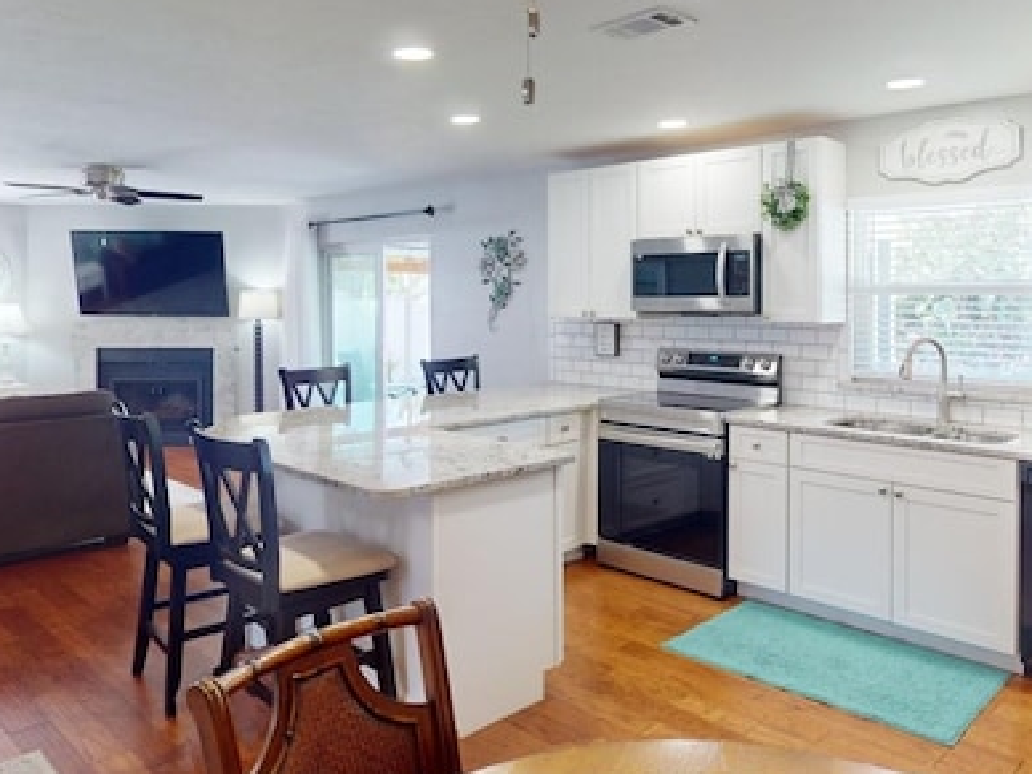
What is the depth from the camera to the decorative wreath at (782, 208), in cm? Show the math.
Edges: (786, 177), (786, 232)
Real size parallel to the image plane ~ 27.5 cm
Size in the image = 232 - 177 = 55 px
Focal length ~ 850 px
Depth = focal length * real size / size in the image = 850 * 27.5 / 55 = 425.0 cm
